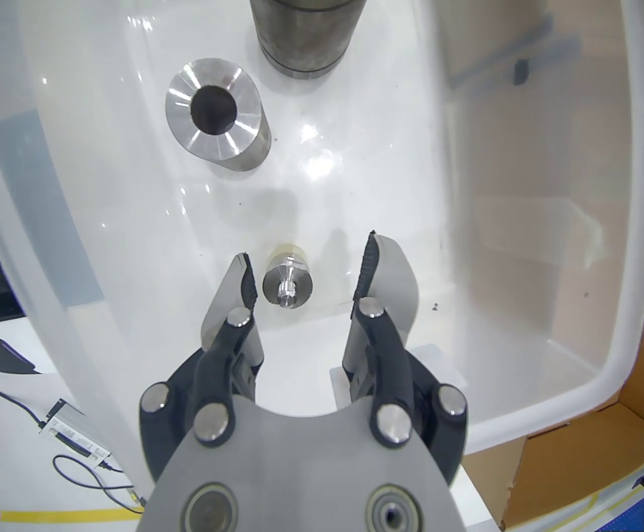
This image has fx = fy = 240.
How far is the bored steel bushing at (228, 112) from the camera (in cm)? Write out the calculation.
True size ≈ 3.7 cm
Edges: (171, 130), (261, 103)
Size in pixels = √((261 - 171)² + (130 - 103)²) = 94 px
Depth = focal length · true size / size in pixels = 240 · 3.7 / 94 = 9.4 cm
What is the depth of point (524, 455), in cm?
22.0
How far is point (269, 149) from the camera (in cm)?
14.3
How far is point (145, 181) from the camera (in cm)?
13.8
